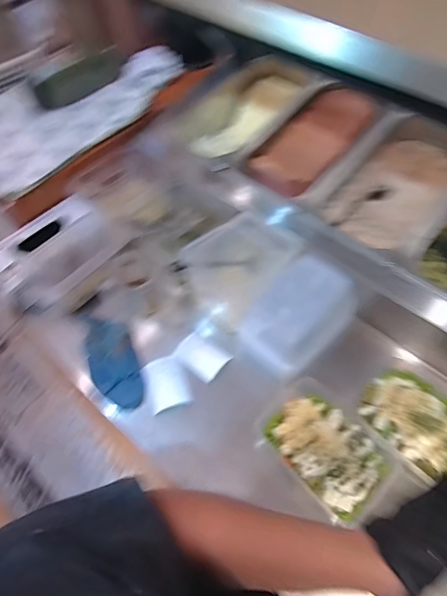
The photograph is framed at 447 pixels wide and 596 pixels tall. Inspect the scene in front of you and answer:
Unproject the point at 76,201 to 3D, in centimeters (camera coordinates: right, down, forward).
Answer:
(-27.4, -17.9, 73.4)

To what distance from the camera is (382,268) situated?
1.932ft

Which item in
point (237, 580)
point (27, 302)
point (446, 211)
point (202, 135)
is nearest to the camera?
point (237, 580)

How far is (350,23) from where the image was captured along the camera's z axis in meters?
1.318

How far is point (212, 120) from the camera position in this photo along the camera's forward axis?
2.801 feet

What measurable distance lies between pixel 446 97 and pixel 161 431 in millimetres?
654

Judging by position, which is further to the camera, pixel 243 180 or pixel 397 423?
pixel 243 180

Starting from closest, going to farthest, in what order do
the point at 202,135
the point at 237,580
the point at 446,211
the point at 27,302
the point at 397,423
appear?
the point at 237,580
the point at 397,423
the point at 446,211
the point at 27,302
the point at 202,135

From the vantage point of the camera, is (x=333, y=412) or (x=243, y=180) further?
(x=243, y=180)

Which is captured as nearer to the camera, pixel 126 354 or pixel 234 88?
pixel 126 354

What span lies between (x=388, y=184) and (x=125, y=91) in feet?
1.849

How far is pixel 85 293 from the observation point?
0.652 metres

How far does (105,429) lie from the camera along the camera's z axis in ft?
4.371

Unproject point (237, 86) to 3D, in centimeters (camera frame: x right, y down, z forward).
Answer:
(3.1, -44.9, 83.5)

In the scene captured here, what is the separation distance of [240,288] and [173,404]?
0.668 feet

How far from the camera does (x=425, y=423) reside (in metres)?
0.514

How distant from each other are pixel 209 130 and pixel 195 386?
0.564 meters

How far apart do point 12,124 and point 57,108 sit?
0.310 feet

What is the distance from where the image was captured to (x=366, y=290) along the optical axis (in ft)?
1.958

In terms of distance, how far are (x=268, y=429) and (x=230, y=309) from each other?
0.187 m

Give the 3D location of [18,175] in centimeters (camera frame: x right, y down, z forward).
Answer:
(-38.1, -22.9, 73.2)

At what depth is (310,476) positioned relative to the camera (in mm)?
495

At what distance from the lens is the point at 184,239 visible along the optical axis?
0.646 meters
